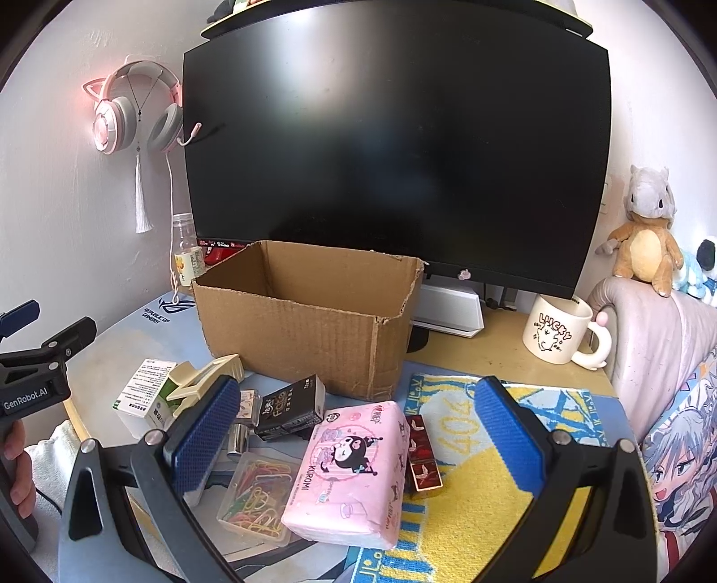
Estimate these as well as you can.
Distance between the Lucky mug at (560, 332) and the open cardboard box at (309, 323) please 32.4 centimetres
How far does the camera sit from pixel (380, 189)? 31.2 centimetres
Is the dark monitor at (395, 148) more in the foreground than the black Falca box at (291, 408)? No
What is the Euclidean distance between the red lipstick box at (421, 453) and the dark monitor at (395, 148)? 30.7 centimetres
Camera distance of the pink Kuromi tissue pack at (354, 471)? 14.8 centimetres
